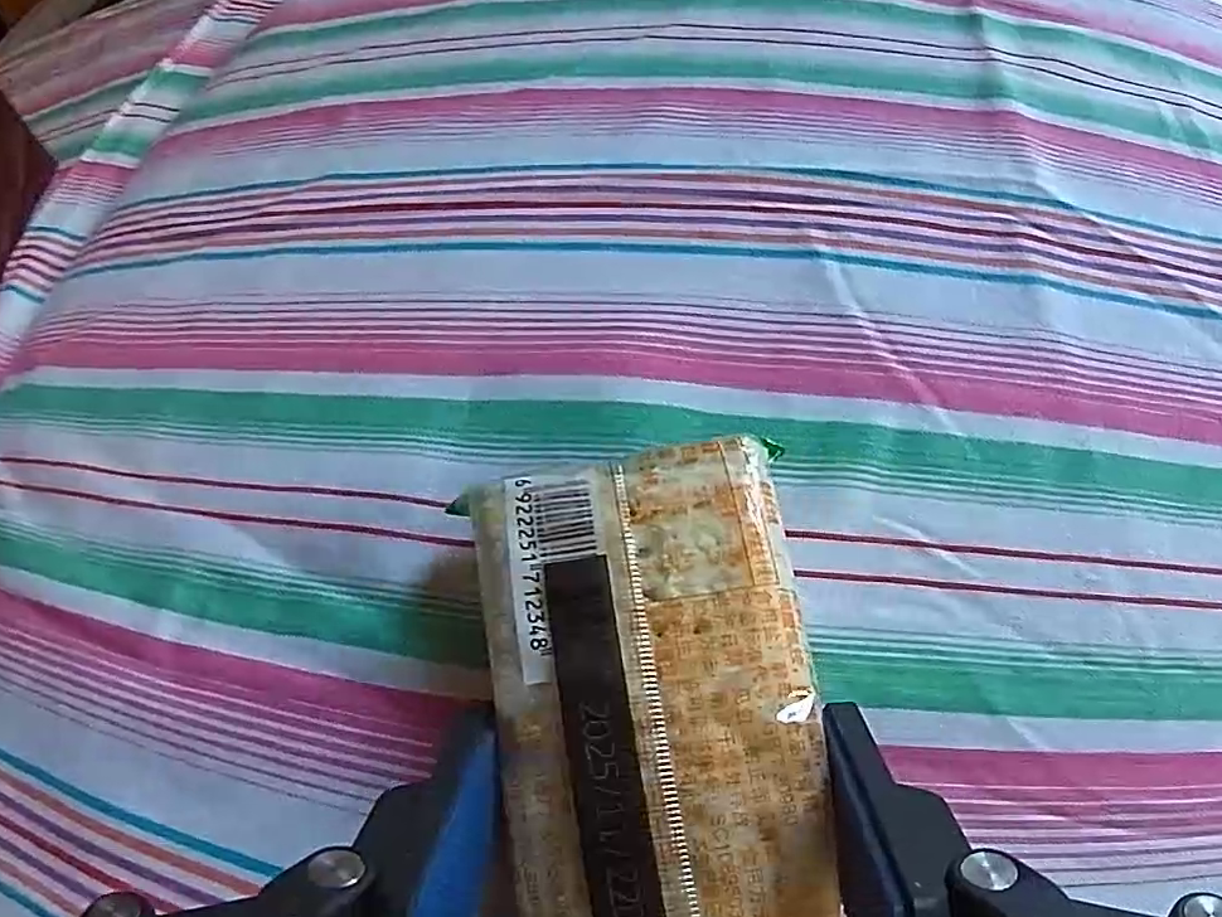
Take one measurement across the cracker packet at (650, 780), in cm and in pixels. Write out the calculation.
True size ≈ 5.0 cm
Endpoints: (507, 809), (824, 746)
Size in pixels = √((824 - 507)² + (809 - 746)²) = 323 px
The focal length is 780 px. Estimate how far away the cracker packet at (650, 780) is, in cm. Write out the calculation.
Depth = focal length × true size / size in pixels = 780 × 5.0 / 323 = 12.1 cm
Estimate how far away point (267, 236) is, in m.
0.197
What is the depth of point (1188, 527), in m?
0.137
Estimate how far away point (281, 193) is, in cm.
20.5
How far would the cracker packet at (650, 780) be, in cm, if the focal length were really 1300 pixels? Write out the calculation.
Depth = focal length × true size / size in pixels = 1300 × 5.0 / 323 = 20.1 cm
